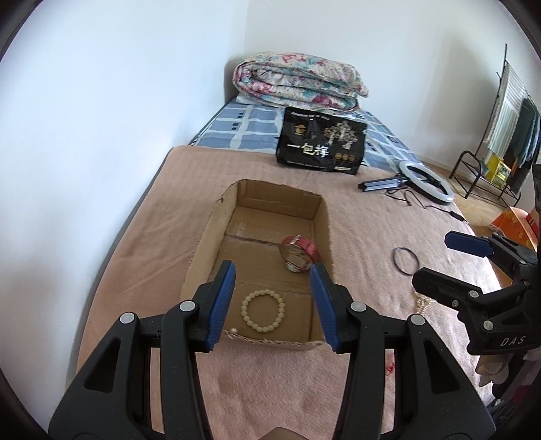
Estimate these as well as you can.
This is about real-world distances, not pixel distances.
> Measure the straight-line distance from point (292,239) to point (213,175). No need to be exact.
0.28 meters
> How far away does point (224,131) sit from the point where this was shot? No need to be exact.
0.73 meters
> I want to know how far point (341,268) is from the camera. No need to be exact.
0.33 meters
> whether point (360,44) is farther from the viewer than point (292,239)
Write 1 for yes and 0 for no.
1
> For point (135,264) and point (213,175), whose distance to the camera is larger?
Point (213,175)
